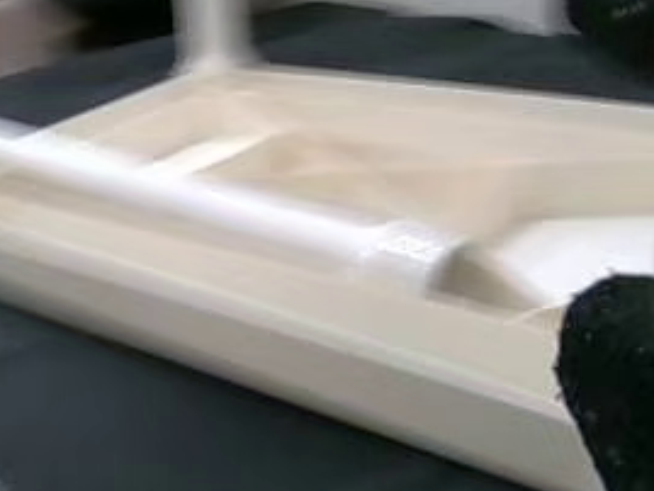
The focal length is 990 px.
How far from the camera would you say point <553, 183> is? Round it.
It's 0.54 m away.
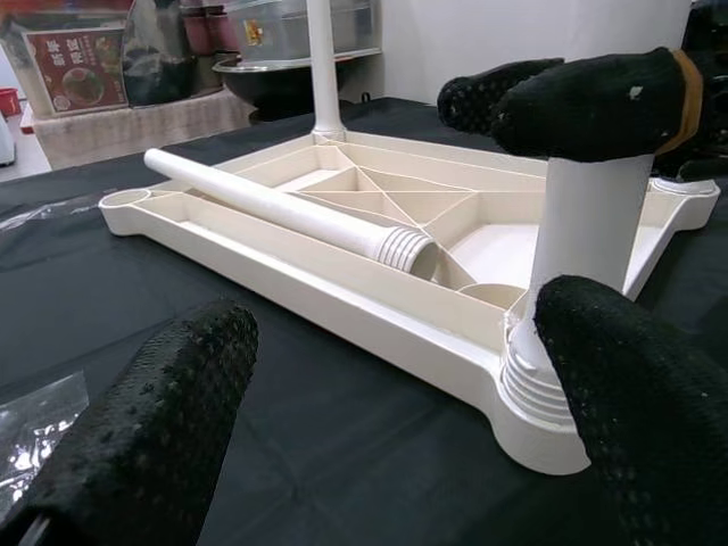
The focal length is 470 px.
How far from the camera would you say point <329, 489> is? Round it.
It's 0.22 m away.
